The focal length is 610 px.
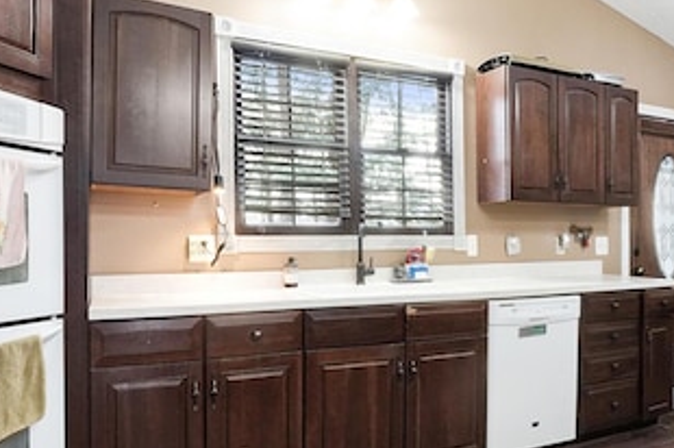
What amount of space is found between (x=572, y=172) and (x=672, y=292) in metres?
0.99

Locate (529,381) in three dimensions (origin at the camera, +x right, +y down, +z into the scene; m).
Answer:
(1.03, 0.84, 3.07)

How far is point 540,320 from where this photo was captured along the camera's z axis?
3092mm

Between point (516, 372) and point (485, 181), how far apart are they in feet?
4.00

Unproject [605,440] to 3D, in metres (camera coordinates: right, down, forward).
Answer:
(1.59, 1.28, 3.33)

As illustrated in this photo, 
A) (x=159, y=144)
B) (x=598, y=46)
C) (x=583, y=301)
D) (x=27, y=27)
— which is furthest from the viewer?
(x=598, y=46)

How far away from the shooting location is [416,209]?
11.9ft

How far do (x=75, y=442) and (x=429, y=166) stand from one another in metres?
2.30

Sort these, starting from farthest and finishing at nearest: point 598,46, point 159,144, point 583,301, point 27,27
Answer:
point 598,46 > point 583,301 > point 159,144 > point 27,27

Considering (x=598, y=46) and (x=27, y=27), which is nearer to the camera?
(x=27, y=27)

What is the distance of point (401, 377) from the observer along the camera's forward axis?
9.18 ft

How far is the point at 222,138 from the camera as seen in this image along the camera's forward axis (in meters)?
3.16

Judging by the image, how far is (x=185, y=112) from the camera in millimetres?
2792

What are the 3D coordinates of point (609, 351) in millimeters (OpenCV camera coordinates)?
(1601, 744, 3318)

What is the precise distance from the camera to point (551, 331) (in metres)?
3.13

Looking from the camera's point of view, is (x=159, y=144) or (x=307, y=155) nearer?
(x=159, y=144)

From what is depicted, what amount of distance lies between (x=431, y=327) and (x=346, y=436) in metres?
0.63

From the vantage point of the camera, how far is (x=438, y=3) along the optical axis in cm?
369

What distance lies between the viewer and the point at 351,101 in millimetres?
3483

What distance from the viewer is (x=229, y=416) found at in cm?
252

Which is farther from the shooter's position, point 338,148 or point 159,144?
point 338,148

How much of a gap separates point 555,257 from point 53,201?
9.77ft

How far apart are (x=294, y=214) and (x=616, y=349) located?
2011 millimetres
